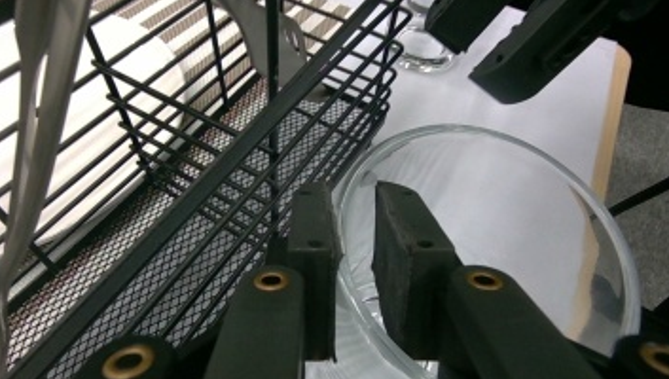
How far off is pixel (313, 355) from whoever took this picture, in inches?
3.2 inches

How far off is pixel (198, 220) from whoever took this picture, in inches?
8.5 inches

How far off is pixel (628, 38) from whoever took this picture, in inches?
37.1 inches

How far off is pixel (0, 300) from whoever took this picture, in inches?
4.0 inches

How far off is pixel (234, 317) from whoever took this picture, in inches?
2.5 inches

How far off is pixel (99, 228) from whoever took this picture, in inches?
8.1 inches

